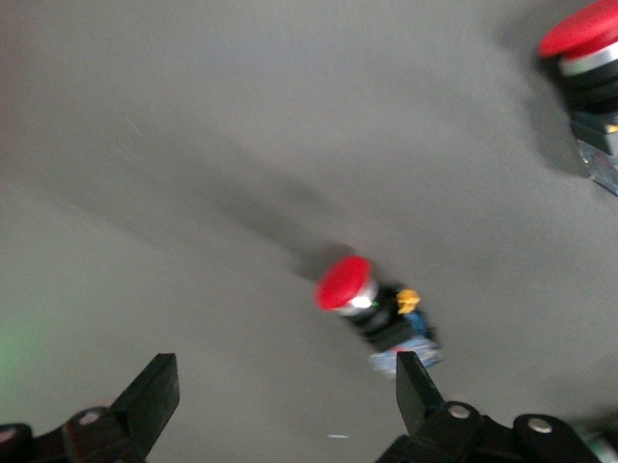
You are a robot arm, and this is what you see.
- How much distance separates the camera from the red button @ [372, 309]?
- 21.7 cm
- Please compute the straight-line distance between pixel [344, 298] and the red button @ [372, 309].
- 2.1 cm
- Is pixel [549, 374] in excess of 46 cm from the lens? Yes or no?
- No
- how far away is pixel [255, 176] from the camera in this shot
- 21.8 cm
